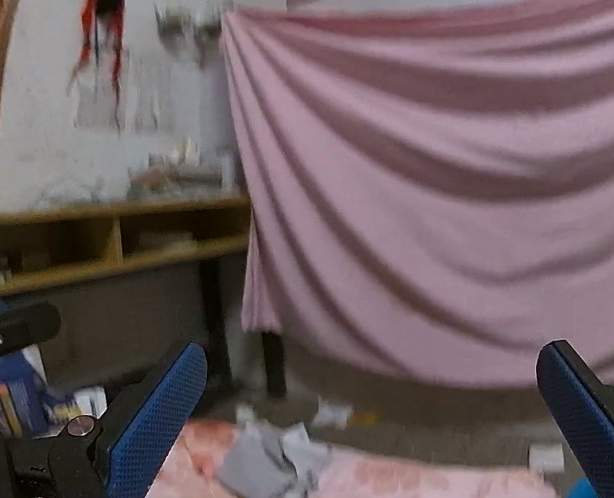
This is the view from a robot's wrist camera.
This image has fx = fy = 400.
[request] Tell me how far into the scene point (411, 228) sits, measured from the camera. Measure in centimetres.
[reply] Roughly 95.7 cm from the viewpoint.
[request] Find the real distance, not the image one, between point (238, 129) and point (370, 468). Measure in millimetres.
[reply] Roughly 1060 mm.
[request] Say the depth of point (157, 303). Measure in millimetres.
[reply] It's about 1332 mm away.
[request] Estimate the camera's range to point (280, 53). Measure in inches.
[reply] Roughly 43.4 in from the viewpoint.
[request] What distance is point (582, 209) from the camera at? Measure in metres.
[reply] About 0.734 m from the camera.
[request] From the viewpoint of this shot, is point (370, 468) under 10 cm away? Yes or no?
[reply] No
